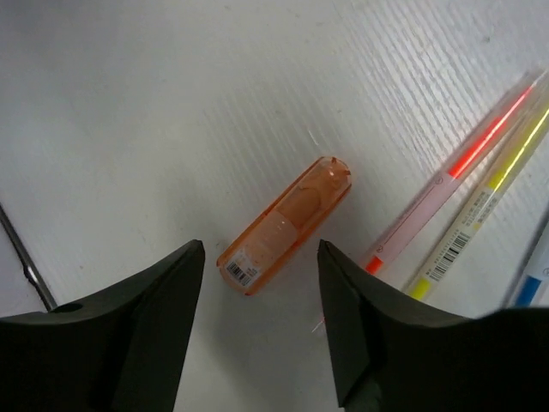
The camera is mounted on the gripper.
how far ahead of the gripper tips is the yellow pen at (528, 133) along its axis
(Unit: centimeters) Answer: 3.0
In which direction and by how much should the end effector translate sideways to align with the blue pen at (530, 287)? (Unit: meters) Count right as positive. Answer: 0.118
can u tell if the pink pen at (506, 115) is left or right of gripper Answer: right
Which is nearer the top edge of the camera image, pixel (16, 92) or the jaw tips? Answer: Pixel (16, 92).
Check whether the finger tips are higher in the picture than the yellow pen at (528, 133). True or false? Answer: False.
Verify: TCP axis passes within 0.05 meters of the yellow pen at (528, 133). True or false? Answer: False.
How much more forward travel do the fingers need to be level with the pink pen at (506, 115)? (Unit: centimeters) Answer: 3.8
